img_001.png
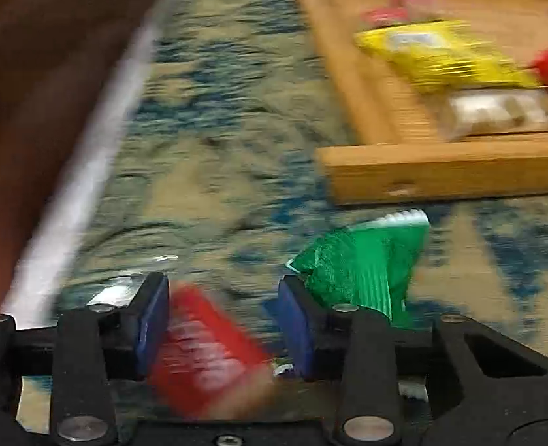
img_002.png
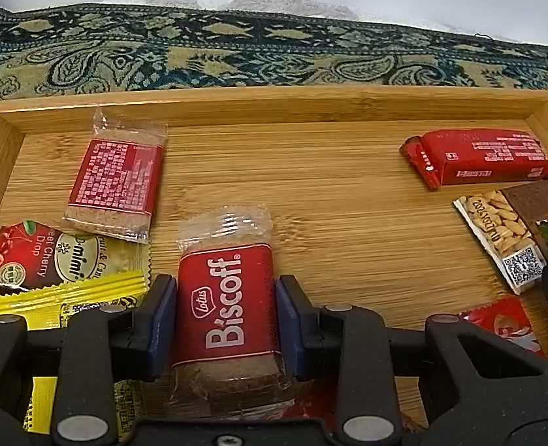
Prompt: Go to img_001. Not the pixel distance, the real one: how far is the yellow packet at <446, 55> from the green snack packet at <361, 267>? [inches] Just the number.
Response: 6.0

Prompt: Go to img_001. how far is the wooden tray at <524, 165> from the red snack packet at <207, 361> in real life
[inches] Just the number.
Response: 5.8

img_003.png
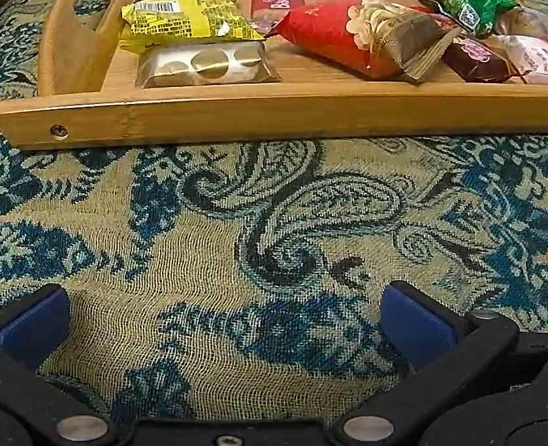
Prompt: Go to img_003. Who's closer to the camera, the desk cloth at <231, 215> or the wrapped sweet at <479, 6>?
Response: desk cloth

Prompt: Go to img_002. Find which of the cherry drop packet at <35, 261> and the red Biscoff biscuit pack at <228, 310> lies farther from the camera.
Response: cherry drop packet

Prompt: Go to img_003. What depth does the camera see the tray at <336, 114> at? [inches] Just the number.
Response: 8.2

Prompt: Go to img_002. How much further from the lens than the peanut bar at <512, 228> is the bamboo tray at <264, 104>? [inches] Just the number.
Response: 1.9

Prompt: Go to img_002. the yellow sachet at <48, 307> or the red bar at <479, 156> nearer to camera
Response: yellow sachet

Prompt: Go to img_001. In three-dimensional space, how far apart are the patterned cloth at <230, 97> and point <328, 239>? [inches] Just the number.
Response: 6.2

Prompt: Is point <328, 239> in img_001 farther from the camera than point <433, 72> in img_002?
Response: no

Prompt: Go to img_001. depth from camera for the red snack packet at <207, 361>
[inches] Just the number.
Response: 6.2

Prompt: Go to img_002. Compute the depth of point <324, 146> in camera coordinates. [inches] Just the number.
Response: 9.6

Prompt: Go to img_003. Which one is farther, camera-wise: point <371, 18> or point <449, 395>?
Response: point <371, 18>

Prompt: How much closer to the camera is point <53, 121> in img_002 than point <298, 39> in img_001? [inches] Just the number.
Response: 3.4

